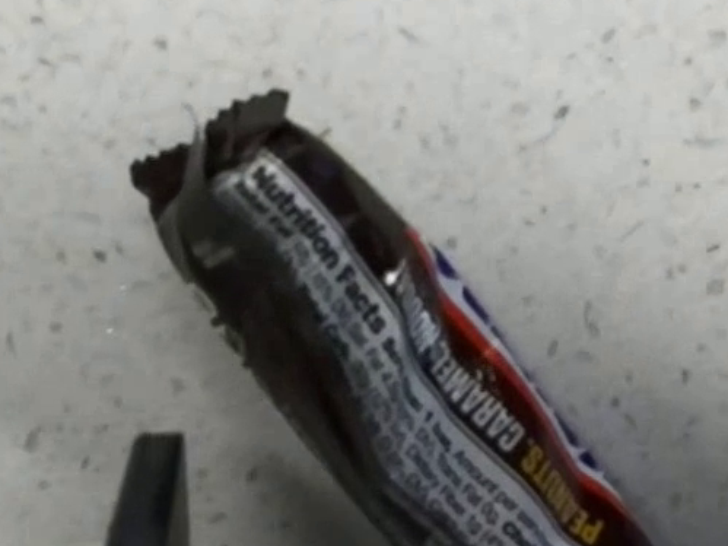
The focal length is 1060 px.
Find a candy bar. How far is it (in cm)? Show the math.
Location: (415, 400)
Edge pixels: (338, 483), (512, 350)
Apparent span = sqrt((512 - 338)^2 + (483 - 350)^2) = 219 px
Real span ≈ 3.7 cm
Distance from the camera = focal length * real span / apparent span = 1060 * 3.7 / 219 = 17.9 cm
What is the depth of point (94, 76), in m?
0.177
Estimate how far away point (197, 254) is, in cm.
16.7
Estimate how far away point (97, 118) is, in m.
0.179
